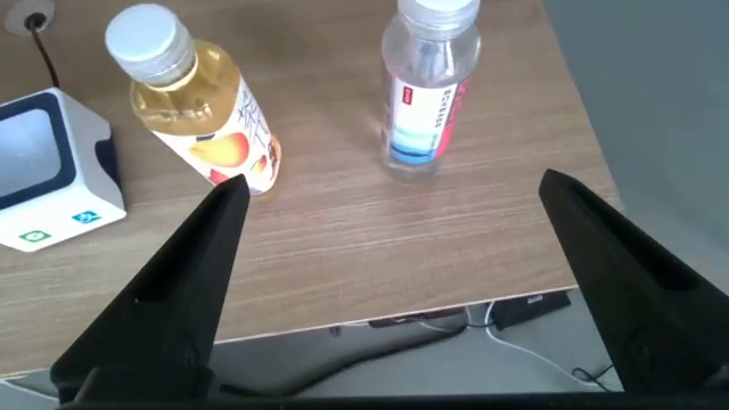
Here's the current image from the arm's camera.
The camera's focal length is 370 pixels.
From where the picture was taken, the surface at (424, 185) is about 0.33 m away.
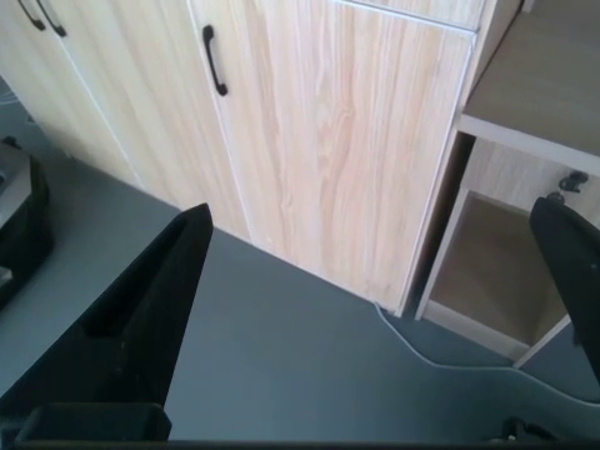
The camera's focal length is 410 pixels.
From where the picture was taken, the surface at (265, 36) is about 0.64 m away.
